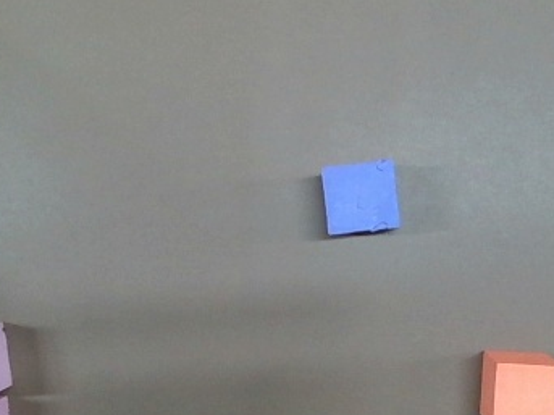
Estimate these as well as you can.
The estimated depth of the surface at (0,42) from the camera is 64 cm.
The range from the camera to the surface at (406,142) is 58 cm.
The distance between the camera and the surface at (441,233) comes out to 58 cm.
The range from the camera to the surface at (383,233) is 58 cm.
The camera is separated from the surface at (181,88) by 61 cm.
